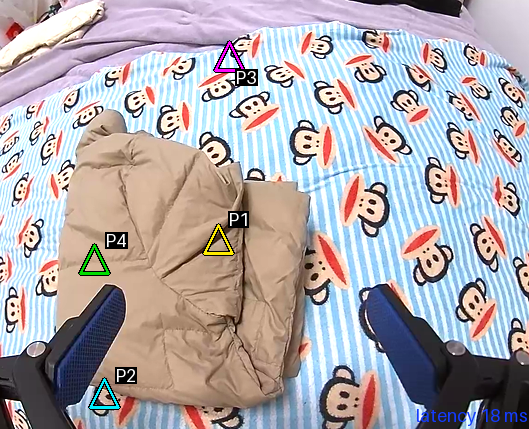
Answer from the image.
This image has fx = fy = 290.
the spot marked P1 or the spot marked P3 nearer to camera the spot marked P1
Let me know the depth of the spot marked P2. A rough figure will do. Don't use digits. twenty-six centimetres
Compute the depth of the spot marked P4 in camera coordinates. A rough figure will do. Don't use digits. twenty-six centimetres
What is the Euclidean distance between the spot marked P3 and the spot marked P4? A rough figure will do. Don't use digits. forty-four centimetres
